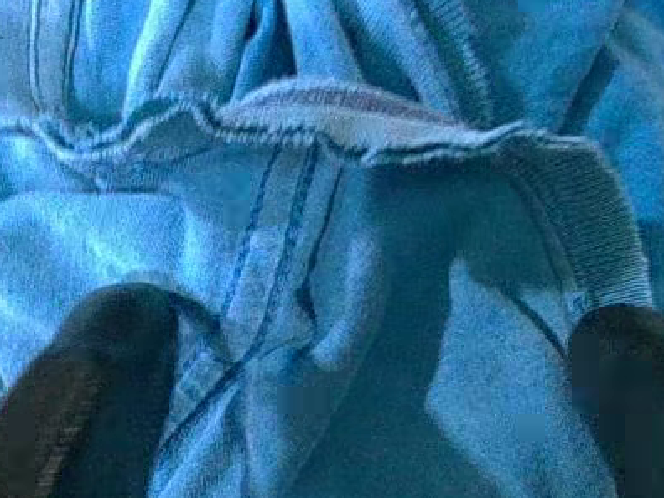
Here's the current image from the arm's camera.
- Camera distance of the surface at (136, 254)?
- around 0.107 metres
- How far off is the surface at (493, 108) from whoever took this picture?
- around 0.124 metres
- Camera distance of the surface at (518, 446)?
- around 0.108 metres
- From the camera, how far is the surface at (39, 222)?
- around 0.112 metres
- From the camera, how far is the surface at (193, 482)?
- around 0.102 metres
- Give the depth of the surface at (74, 285) relative to the camera.
- around 0.109 metres
